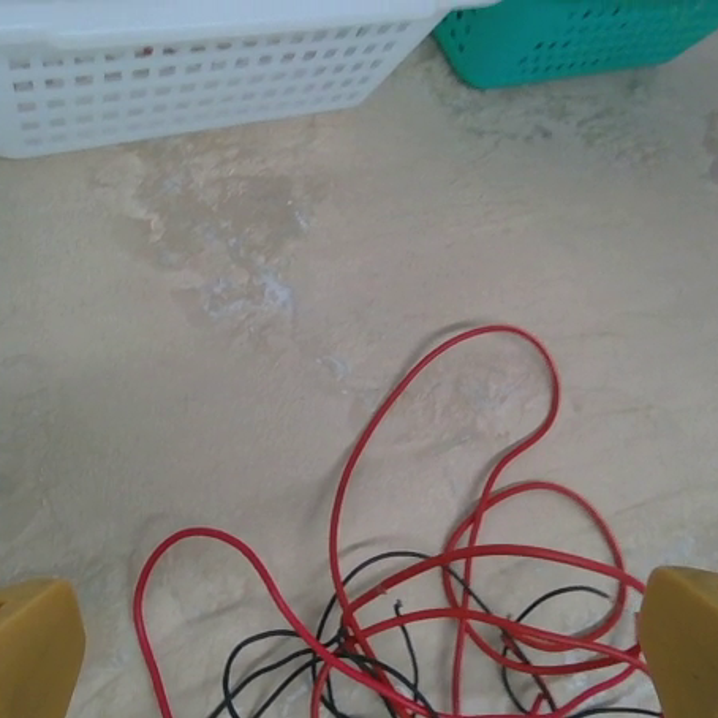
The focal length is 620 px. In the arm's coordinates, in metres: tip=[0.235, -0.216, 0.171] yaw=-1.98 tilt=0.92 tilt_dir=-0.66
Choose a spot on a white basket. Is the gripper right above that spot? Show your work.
White basket: pixel (41, 78)
Spot straight below the gripper: (224, 632)
Gap right in the picture: about -0.087 m
Gap up in the picture: about 0.173 m
Picture right, in the arm's axes = (cos(yaw), sin(yaw)) = (cos(-1.98), sin(-1.98)) = (-0.398, -0.917)
Picture up, in the arm's axes = (-sin(yaw), cos(yaw)) = (0.917, -0.398)
Move = gap right * picture right + gap up * picture up = -0.087 * (-0.398, -0.917) + 0.173 * (0.917, -0.398) = (0.193, 0.011) m
New position = tip + move = (0.235, -0.216) + (0.193, 0.011) = (0.428, -0.205) m
Length of the move = sqrt(0.193^2 + 0.011^2) = 0.193 m
Lined up (within 0.02 m)? 0.193 >= 0.02, so no
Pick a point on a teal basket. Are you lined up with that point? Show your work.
Teal basket: pixel (508, 43)
Spot straight below the gripper: (224, 632)
Gap right in the picture: about 0.120 m
Gap up in the picture: about 0.295 m
Picture right, in the arm's axes = (cos(yaw), sin(yaw)) = (cos(-1.98), sin(-1.98)) = (-0.398, -0.917)
Picture up, in the arm's axes = (-sin(yaw), cos(yaw)) = (0.917, -0.398)
Move = gap right * picture right + gap up * picture up = 0.120 * (-0.398, -0.917) + 0.295 * (0.917, -0.398) = (0.223, -0.227) m
New position = tip + move = (0.235, -0.216) + (0.223, -0.227) = (0.458, -0.443) m
Length of the move = sqrt(0.223^2 + (-0.227)^2) = 0.318 m
Lined up (within 0.02 m)? 0.318 >= 0.02, so no
